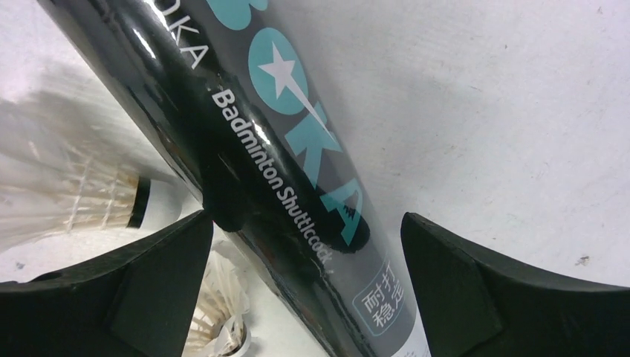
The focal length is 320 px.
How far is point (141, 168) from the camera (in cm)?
17.1
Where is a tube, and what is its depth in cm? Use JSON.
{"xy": [195, 62], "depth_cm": 9.3}
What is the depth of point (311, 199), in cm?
12.0
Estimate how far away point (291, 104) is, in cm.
11.0
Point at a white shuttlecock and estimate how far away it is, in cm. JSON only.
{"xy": [68, 193], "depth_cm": 13.1}
